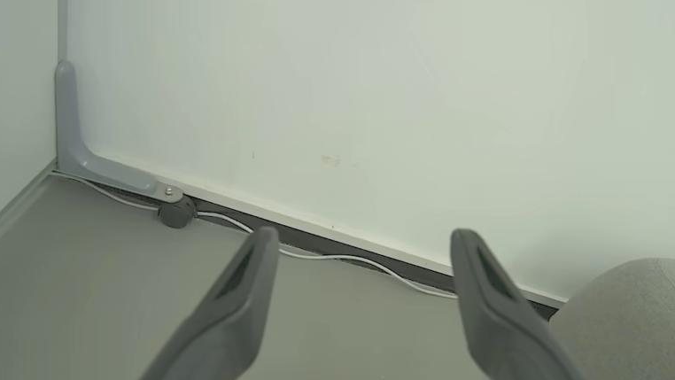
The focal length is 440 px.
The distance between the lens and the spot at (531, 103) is 61 centimetres.
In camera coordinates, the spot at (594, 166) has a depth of 66 centimetres.
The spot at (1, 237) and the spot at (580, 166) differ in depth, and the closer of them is the spot at (1, 237).
